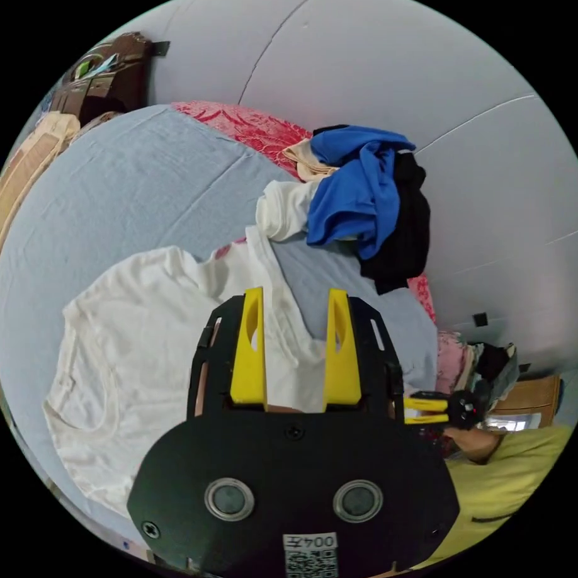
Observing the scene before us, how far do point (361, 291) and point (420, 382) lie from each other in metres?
0.36

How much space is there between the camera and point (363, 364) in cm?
7.0

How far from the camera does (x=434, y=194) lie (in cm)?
40.6

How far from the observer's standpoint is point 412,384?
362 millimetres

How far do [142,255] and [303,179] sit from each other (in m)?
0.32

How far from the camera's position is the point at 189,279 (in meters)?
0.20

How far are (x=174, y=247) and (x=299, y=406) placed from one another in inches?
11.02

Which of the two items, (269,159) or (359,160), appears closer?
(359,160)

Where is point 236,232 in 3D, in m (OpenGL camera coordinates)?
(-0.079, 0.085, -0.253)

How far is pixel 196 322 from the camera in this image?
0.20m

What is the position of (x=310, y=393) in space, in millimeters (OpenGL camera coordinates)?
(31, -160, -241)

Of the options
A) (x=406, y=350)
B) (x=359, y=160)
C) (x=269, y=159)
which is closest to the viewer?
(x=359, y=160)

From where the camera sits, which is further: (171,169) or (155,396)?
(171,169)

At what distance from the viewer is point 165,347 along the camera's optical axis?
17.5 centimetres

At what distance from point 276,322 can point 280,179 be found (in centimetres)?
27.1

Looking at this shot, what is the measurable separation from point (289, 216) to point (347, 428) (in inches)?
10.69

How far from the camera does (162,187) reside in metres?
0.21

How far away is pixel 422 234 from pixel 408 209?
5.8cm

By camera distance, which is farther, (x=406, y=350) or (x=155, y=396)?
(x=406, y=350)

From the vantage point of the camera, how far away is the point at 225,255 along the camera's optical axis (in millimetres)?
237

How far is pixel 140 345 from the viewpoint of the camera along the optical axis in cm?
16.1

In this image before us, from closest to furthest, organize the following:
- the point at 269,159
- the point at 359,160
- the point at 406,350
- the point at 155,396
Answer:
the point at 155,396, the point at 359,160, the point at 269,159, the point at 406,350

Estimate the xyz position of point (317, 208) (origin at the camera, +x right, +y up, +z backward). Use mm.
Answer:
(46, 132, -269)
